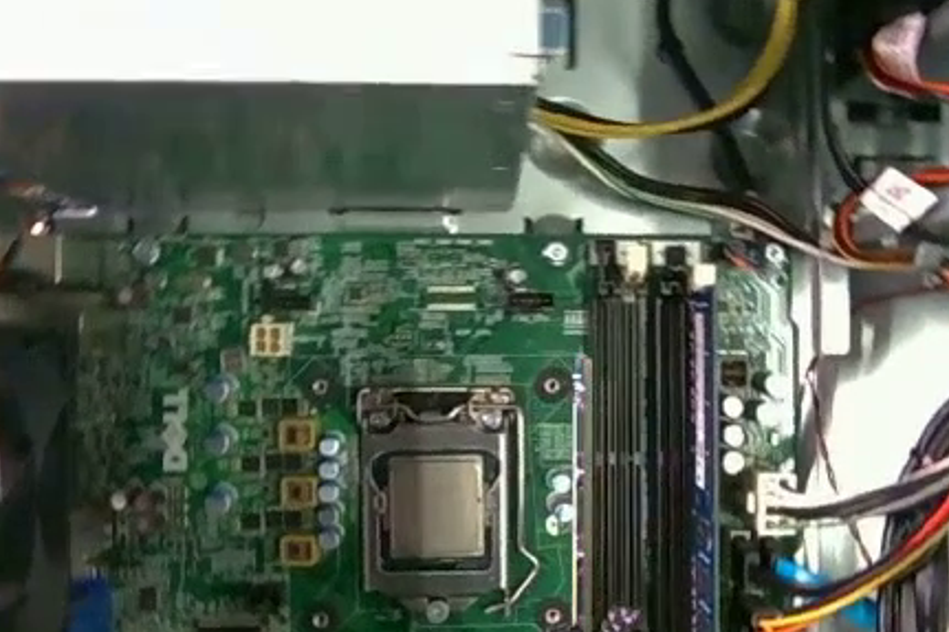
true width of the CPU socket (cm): 4.7
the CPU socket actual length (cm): 6.6
